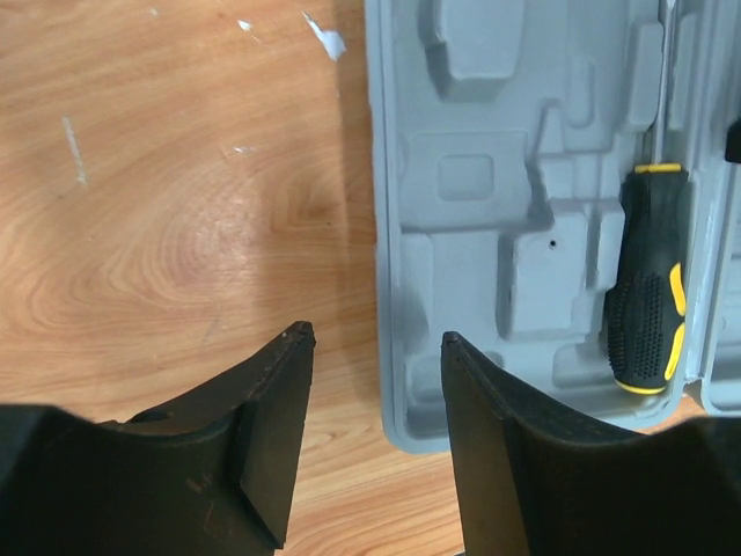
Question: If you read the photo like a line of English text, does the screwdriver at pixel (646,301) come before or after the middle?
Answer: After

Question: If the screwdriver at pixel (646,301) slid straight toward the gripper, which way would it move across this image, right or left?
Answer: Left

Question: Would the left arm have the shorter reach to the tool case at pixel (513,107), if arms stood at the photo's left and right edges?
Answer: No

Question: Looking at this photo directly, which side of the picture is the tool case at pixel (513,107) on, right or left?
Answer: Right

